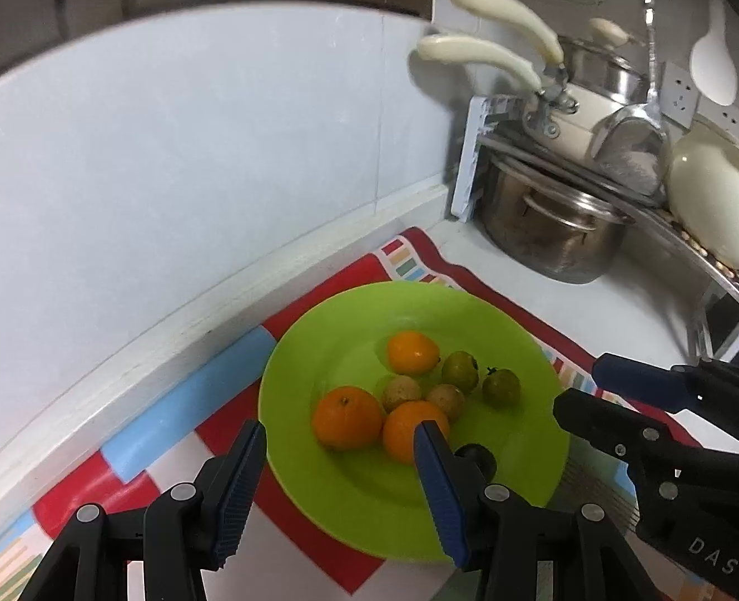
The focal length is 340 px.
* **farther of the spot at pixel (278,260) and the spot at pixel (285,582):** the spot at pixel (278,260)
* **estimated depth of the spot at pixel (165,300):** 19.4 cm
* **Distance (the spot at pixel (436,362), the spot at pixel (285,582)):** 17.6 cm
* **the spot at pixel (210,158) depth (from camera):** 17.5 cm
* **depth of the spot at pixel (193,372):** 21.6 cm
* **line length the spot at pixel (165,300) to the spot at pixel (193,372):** 5.7 cm
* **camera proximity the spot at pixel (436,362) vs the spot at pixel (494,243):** the spot at pixel (436,362)
